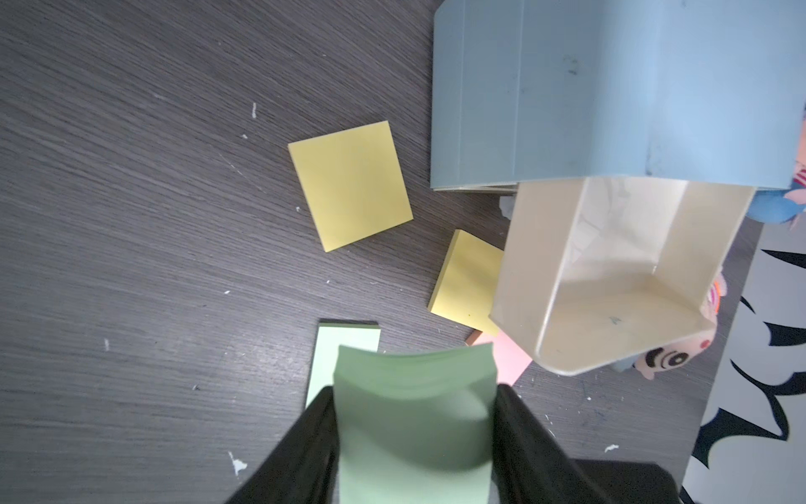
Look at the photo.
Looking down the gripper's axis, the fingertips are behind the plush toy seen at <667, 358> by 16.1 cm.
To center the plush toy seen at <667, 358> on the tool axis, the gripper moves 28.6 cm to the right and 16.0 cm down.
